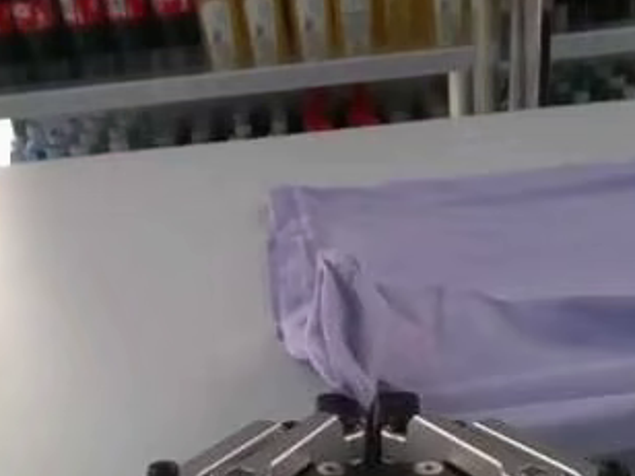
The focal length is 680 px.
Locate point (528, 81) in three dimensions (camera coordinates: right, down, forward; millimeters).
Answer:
(311, -230, 994)

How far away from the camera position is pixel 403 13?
1.078 metres

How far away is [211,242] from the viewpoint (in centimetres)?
44.5

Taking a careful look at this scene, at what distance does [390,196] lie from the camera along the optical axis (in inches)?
18.19

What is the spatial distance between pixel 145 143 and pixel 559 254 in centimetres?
102.2

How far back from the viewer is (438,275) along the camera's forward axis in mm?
374

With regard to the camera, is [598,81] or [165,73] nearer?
[165,73]

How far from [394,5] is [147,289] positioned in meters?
0.808

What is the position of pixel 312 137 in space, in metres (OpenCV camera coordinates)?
(-0.004, -0.087, 0.588)

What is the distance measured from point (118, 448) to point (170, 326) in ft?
0.280

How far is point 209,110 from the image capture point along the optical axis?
1361 mm

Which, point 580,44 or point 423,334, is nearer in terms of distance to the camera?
point 423,334

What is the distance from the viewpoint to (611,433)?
0.251 metres

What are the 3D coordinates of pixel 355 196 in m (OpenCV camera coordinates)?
(0.026, -0.028, 0.468)

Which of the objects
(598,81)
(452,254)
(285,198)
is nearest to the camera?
(452,254)

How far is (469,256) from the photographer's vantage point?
0.388m

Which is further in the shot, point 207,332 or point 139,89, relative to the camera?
point 139,89

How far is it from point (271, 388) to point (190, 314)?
3.17 inches

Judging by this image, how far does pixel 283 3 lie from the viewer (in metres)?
1.083

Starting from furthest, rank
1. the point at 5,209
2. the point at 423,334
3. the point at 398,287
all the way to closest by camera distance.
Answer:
the point at 5,209 > the point at 398,287 > the point at 423,334

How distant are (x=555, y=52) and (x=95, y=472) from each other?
1006 mm

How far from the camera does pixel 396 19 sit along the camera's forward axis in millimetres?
1084

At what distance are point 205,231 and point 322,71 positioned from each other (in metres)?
0.680
